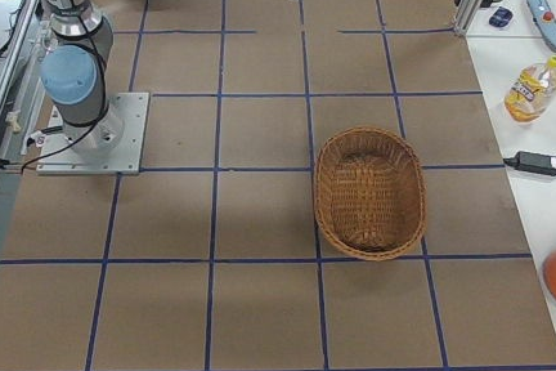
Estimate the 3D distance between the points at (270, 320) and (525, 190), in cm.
75.7
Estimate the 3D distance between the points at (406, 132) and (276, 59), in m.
0.423
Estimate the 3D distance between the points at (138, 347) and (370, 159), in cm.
68.6
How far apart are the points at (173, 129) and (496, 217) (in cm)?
82.1
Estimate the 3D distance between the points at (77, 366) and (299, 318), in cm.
45.7
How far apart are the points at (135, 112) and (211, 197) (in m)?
0.328
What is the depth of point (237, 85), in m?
1.313
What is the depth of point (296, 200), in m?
1.140
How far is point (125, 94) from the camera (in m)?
1.287
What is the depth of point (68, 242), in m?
1.086
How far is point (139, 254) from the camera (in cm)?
107.0
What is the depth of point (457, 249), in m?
1.068
